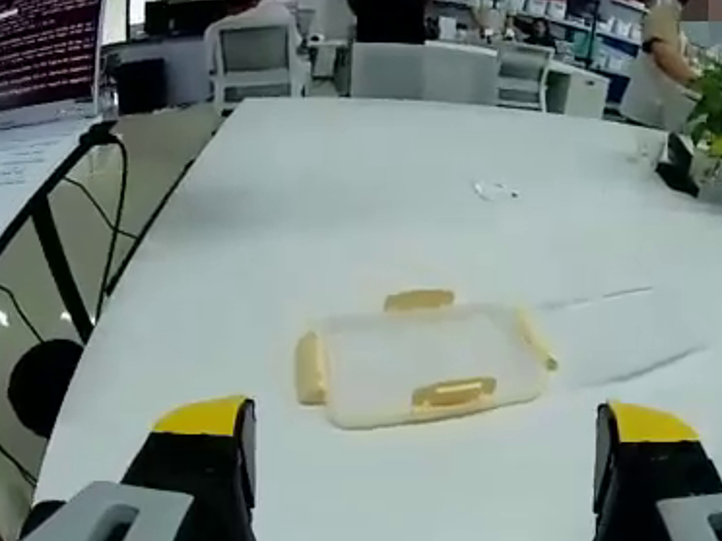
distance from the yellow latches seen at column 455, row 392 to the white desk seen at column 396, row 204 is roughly 0.33 metres
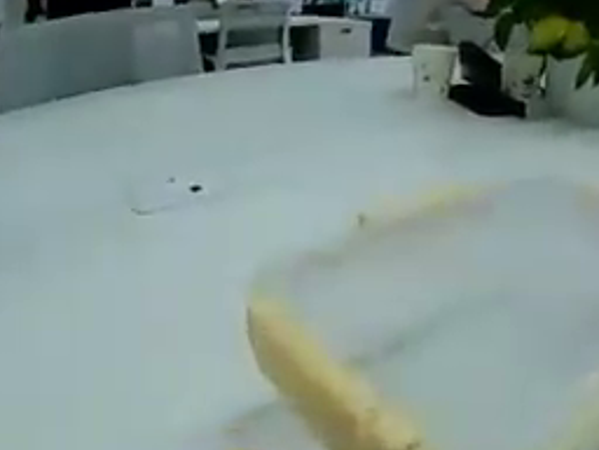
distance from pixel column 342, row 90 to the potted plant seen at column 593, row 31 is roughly 0.39 metres
